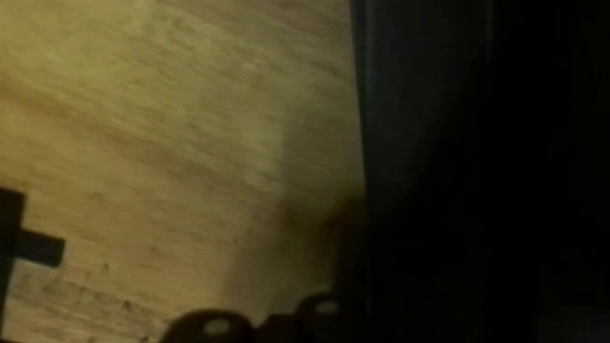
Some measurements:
Query: What's the camera's distance to point (254,130)?
Result: 18.0cm
Query: Is point (282,10) out past 11cm from the camera? Reply YES or NO.
Result: YES
Query: Given point (417,88) and point (140,181), return the one closer to the camera.
Result: point (417,88)
Query: Can you tell how far point (131,107) is from the camera?
Result: 18.1cm
Query: Distance from point (256,26) to point (140,181)?
Result: 5.2cm
Query: What's the camera depth reading for point (263,181)?
Result: 18.4cm
Query: Say how far point (263,181) is from point (282,10).
Result: 4.5cm
